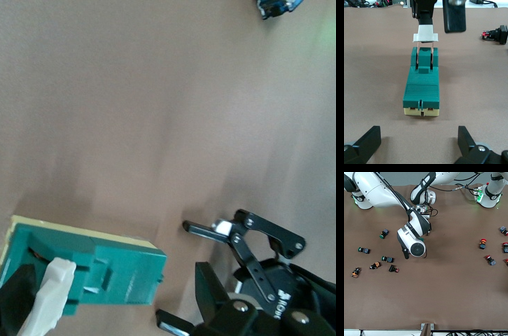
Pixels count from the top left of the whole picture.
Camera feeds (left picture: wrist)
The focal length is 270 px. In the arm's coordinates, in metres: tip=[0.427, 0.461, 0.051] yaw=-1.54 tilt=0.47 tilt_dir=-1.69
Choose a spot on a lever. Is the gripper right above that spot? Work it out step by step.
Lever: at (51, 298)
Spot straight below the gripper: (102, 251)
Offset right in the picture ~ -0.041 m
Offset up in the picture ~ 0.002 m
Picture right, in the arm's axes = (cos(yaw), sin(yaw)) = (cos(-1.54), sin(-1.54)) = (0.031, -1.000)
Picture up, in the arm's axes = (-sin(yaw), cos(yaw)) = (1.000, 0.031)
Move = offset right * picture right + offset up * picture up = -0.041 * (0.031, -1.000) + 0.002 * (1.000, 0.031) = (0.001, 0.041) m
Goal = tip + move = (0.427, 0.461) + (0.001, 0.041) = (0.428, 0.502) m
Length of the move = sqrt(0.001**2 + 0.041**2) = 0.041 m
Lined up (within 0.02 m)? 0.041 >= 0.02, so no
